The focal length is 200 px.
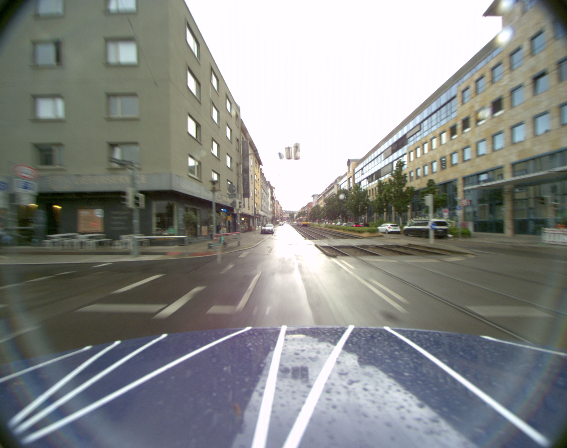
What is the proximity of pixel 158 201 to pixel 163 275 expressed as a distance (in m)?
7.79

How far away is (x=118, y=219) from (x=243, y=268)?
1028cm

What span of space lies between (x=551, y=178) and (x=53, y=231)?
36.0 meters

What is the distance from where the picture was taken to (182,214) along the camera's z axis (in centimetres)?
1303

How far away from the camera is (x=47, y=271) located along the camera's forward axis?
7.03m

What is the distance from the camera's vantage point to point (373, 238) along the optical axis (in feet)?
58.5

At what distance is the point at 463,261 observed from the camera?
7659mm

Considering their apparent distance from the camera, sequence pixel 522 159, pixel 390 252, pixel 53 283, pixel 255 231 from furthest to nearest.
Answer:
1. pixel 255 231
2. pixel 522 159
3. pixel 390 252
4. pixel 53 283

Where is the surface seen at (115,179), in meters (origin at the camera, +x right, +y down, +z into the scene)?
(-9.89, -2.75, 11.66)

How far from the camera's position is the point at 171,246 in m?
12.7

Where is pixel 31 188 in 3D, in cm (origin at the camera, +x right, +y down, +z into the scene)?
(-1118, -168, 878)

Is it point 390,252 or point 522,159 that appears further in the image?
point 522,159

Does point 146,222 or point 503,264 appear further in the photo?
point 146,222

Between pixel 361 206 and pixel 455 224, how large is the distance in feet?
84.3

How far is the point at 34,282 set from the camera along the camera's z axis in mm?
5768

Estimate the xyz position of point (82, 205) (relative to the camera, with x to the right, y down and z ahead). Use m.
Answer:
(-12.62, -1.32, 12.45)

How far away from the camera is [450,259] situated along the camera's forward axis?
7905 mm

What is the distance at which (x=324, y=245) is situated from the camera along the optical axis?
1355 cm

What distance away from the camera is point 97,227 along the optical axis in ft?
40.8

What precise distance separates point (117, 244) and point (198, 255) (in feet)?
17.0

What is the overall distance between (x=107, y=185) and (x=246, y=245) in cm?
893

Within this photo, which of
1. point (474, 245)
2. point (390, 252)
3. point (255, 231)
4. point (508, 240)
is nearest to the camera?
point (390, 252)

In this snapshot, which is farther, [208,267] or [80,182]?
[80,182]
